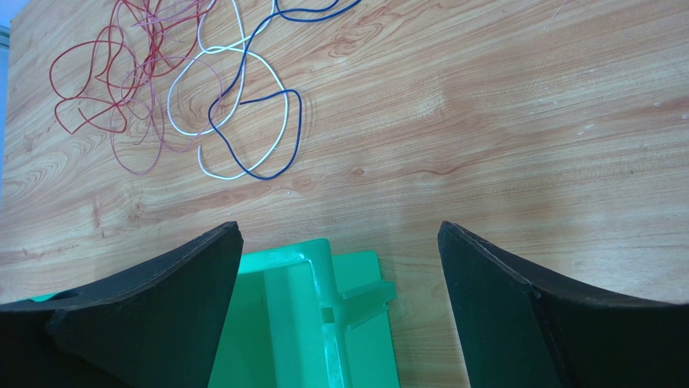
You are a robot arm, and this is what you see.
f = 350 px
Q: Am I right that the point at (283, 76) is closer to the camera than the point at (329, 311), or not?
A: No.
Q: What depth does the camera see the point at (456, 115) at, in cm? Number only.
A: 21.6
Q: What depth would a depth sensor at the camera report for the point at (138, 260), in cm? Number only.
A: 37.5
